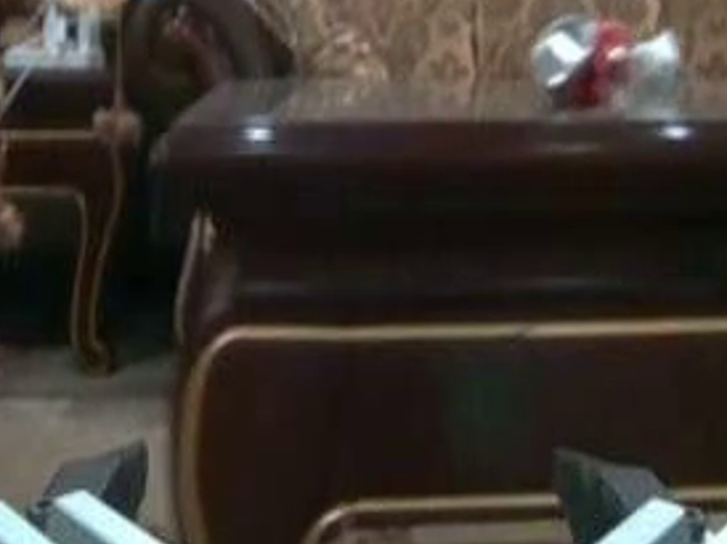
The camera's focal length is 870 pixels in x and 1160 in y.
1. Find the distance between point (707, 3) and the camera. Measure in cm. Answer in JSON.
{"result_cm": 236.9}
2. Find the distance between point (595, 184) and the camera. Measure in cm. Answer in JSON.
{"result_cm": 55.1}
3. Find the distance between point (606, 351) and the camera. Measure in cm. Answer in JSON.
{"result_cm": 59.8}
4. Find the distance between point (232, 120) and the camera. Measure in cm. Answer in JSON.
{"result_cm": 53.3}
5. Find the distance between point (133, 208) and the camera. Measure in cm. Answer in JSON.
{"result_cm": 177.9}
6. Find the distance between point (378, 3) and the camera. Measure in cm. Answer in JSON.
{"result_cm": 226.4}
